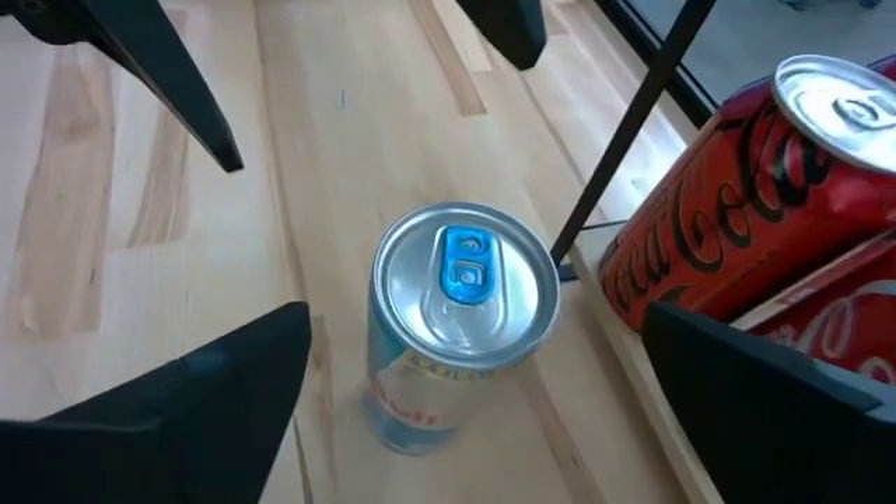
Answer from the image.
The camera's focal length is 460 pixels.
If a plan requires the Coca-Cola can located at 773,195 to be right of the gripper in the camera view, is that requirement met? yes
If the arm carries something sideways from the Coca-Cola can located at 773,195 to the slim blue-and-silver can located at 465,284, which direction does it move across the picture, right or left? left
Which is safer from a crop that removes the bottom part of the photo, the Coca-Cola can located at 773,195 or the slim blue-and-silver can located at 465,284? the Coca-Cola can
